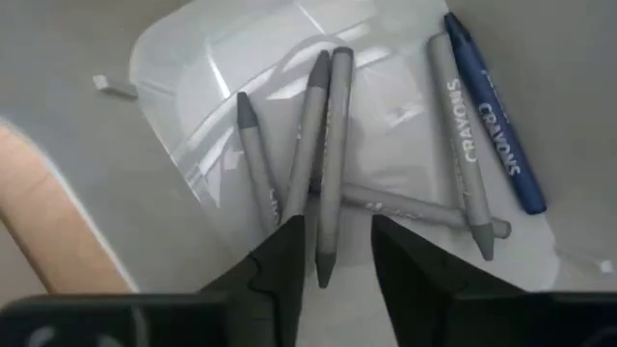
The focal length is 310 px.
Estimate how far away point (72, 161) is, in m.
0.070
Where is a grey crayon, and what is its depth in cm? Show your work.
Pixel: (330, 165)
Endpoints: (324, 287), (342, 47)
Size in the image = √((342 − 324)² + (287 − 47)²) = 241 px
Actual size ≈ 8.6 cm
Distance from the camera = focal length × actual size ÷ size in the image = 310 × 8.6 ÷ 241 = 11.1 cm
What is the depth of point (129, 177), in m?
0.087
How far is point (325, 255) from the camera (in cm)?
10.5
